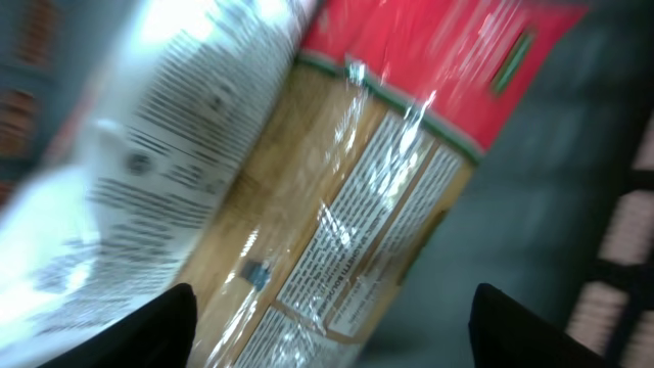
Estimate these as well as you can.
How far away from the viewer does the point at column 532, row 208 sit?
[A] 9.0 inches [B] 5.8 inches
B
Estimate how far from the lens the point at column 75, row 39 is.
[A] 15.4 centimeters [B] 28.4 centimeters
A
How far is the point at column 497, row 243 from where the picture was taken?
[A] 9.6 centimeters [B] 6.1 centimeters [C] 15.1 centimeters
C
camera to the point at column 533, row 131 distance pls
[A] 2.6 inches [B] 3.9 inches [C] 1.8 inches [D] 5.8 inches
D
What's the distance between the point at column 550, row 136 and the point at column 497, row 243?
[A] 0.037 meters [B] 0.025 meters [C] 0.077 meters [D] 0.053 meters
D
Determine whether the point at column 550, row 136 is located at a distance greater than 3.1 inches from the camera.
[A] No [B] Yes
B
